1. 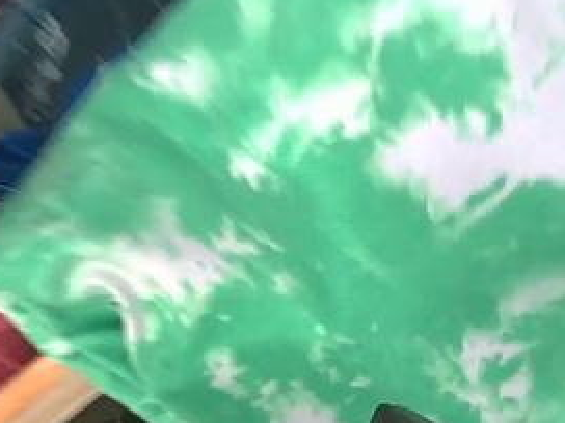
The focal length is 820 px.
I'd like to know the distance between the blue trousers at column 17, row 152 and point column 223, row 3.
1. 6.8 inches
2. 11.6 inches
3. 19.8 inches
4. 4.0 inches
4
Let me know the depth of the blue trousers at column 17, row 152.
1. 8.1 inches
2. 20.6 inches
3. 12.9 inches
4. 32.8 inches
3
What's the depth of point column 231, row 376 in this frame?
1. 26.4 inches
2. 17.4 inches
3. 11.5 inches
3
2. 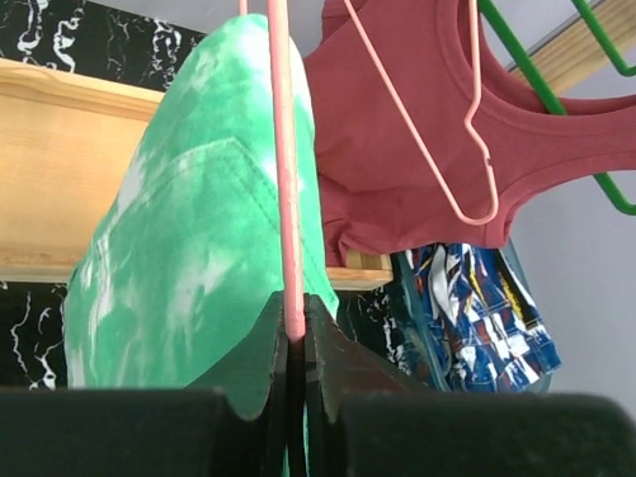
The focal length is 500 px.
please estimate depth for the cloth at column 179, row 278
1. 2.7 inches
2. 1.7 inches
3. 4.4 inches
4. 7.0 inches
4
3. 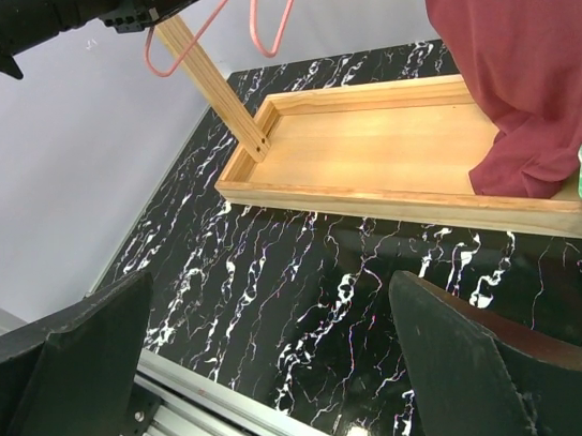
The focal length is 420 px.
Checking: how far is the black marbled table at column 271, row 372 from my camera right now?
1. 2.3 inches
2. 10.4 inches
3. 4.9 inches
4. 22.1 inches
4
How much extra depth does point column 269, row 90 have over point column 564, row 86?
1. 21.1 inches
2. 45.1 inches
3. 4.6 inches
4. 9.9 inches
1
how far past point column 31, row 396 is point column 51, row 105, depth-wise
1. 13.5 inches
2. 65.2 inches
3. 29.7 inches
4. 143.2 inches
3
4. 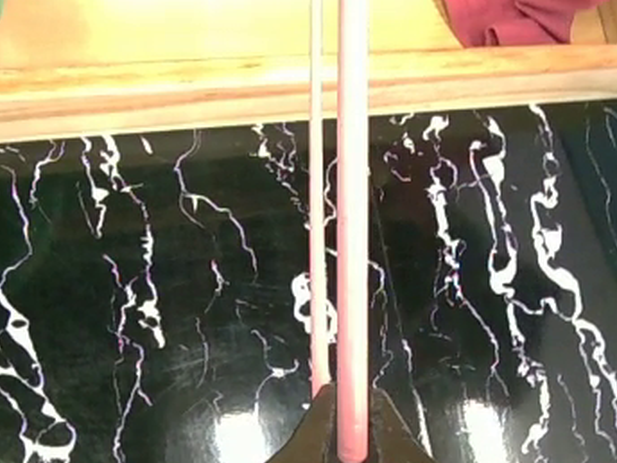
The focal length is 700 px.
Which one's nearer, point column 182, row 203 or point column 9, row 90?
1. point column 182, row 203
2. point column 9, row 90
2
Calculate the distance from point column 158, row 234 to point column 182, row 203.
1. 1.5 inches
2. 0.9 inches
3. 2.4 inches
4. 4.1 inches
2
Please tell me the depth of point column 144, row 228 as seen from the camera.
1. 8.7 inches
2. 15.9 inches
2
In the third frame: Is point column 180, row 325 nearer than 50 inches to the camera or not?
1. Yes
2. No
1
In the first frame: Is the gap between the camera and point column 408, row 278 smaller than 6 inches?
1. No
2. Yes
1
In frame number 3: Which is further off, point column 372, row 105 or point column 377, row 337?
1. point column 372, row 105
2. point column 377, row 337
1
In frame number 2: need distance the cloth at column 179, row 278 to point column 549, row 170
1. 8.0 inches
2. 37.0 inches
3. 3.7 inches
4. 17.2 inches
4
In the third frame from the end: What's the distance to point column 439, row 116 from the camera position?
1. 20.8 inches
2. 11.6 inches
1
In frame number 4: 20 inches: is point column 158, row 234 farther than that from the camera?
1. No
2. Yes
1
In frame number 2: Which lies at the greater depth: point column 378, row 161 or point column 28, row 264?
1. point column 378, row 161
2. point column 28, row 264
1
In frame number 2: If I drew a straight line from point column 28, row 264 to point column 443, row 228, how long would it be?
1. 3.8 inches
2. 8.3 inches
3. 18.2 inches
3
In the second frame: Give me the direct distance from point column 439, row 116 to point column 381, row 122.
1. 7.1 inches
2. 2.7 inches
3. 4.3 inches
2
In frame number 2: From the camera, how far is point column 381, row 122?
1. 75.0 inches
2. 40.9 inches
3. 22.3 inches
3
